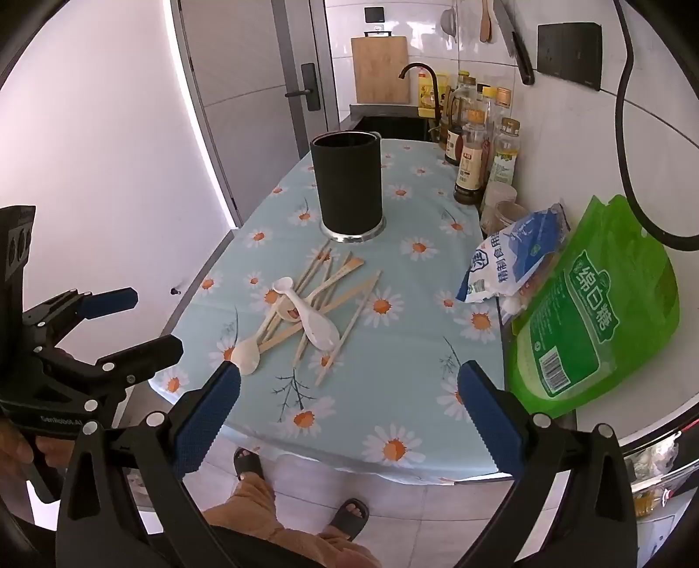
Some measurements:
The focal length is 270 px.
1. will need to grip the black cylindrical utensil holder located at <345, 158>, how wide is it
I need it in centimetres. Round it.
10
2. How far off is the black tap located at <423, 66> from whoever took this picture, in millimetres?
764
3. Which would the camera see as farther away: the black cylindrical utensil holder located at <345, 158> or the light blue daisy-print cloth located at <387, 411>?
black cylindrical utensil holder
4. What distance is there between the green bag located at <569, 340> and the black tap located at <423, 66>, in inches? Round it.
44
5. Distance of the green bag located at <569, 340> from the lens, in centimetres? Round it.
18
